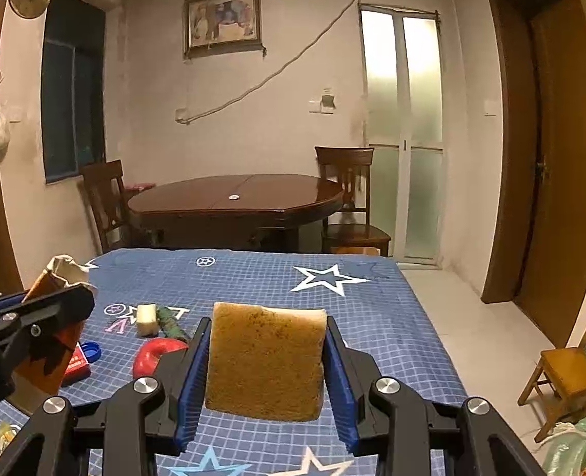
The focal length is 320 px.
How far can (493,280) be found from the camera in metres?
1.870

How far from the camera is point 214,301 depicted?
0.501 meters

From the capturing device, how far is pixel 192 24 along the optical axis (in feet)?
6.154

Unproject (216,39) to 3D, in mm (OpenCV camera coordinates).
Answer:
(-530, -1460, 1922)

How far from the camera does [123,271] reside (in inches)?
23.73

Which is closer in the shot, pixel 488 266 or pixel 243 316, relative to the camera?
pixel 243 316

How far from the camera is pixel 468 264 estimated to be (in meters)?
2.160

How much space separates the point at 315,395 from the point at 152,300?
0.474 m

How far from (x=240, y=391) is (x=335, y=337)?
1.42 inches

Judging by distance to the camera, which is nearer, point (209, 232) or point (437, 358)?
point (437, 358)

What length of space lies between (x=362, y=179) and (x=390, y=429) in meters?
2.261

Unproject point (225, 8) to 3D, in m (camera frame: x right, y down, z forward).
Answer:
(-0.460, -1.706, 1.839)

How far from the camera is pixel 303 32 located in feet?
6.334

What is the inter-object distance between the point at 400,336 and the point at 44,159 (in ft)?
6.025

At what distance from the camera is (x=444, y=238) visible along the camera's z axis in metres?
2.392

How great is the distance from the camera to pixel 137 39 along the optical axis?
1897 millimetres

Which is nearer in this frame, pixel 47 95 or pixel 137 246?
pixel 47 95
